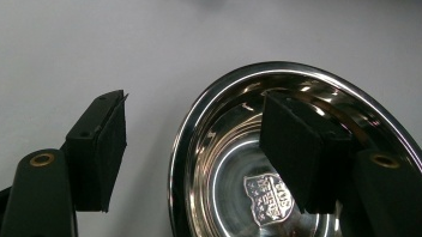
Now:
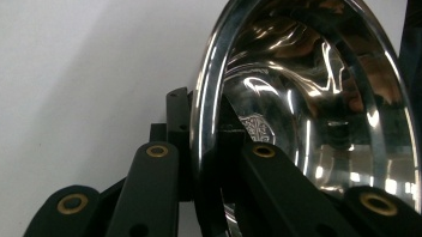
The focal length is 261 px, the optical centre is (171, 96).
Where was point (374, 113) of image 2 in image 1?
hidden
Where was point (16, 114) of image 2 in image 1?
hidden
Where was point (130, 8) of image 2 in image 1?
[162, 93]
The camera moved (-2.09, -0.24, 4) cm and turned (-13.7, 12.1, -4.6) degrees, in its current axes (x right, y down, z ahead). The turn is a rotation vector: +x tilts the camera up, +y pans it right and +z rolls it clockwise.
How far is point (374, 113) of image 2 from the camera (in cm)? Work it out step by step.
Same point in image 1: hidden, so can't triangulate
Depth ≈ 13.9 cm
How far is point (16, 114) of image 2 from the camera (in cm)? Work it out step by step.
Same point in image 1: hidden, so can't triangulate
Depth ≈ 10.2 cm
